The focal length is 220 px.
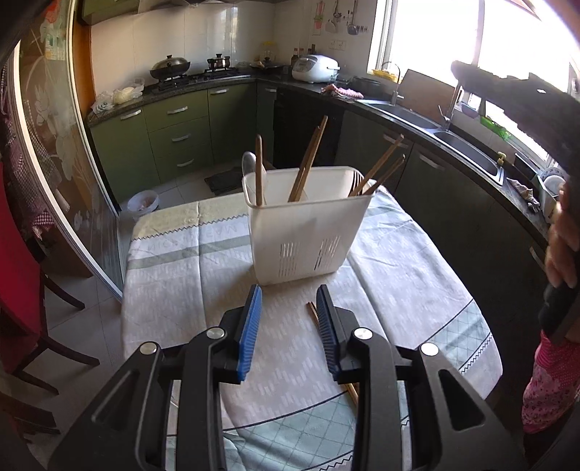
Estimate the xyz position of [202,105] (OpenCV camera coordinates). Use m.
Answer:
(-0.611, -0.934, 1.302)

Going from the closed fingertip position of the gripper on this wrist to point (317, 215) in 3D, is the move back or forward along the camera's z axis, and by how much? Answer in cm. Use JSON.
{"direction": "forward", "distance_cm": 10.4}

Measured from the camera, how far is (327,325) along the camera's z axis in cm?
9.2

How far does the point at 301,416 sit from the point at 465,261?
0.902 m

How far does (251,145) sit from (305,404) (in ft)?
6.277

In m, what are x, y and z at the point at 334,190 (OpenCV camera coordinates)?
(0.060, -0.060, 0.280)

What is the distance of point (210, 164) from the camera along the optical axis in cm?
169.6

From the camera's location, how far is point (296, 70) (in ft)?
3.992

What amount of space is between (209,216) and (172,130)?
131.1 centimetres

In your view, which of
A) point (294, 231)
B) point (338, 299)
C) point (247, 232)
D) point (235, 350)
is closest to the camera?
point (235, 350)

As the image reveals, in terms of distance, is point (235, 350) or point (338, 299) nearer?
point (235, 350)

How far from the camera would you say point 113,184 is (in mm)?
1238

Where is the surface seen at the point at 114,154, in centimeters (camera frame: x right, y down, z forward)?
(-118.7, -57.0, 110.5)

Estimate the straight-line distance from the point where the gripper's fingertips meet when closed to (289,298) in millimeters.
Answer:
192

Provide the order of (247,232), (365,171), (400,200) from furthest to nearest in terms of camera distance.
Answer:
(365,171) → (400,200) → (247,232)

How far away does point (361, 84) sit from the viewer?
44.99 inches

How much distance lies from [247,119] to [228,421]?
184.3 centimetres

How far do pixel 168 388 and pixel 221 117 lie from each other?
1.758 metres

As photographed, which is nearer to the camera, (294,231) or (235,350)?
(235,350)

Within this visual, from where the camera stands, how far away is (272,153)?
1682 millimetres

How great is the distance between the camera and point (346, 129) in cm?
100.1

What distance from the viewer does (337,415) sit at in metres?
0.203

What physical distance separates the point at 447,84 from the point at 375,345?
1.491 m

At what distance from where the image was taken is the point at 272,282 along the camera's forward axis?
0.324m

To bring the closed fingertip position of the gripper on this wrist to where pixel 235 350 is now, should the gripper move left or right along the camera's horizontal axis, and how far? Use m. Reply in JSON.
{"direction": "left", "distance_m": 0.019}

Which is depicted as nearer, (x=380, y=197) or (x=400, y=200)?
(x=380, y=197)

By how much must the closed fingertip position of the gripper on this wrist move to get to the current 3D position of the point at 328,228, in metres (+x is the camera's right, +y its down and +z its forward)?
(0.048, -0.045, 0.126)
